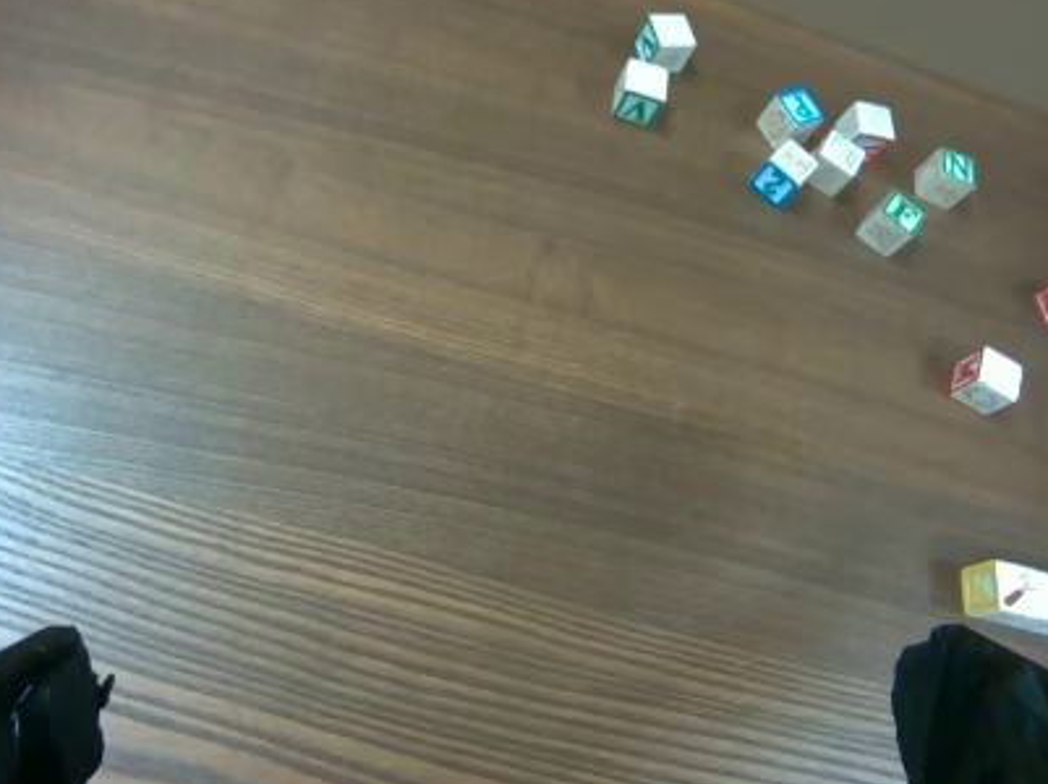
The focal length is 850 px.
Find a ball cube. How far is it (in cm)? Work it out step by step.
Position in the image: (790, 118)
Edge pixels: (763, 135), (817, 99)
Size in the image = sqrt((817 - 763)^2 + (135 - 99)^2) = 65 px
Physical size: about 4.5 cm
Distance = focal length * physical size / size in the image = 850 * 4.5 / 65 = 58.8 cm
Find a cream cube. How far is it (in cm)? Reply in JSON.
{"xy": [1023, 597], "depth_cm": 49.4}
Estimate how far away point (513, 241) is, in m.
0.543
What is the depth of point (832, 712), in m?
0.468
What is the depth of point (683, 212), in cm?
58.8
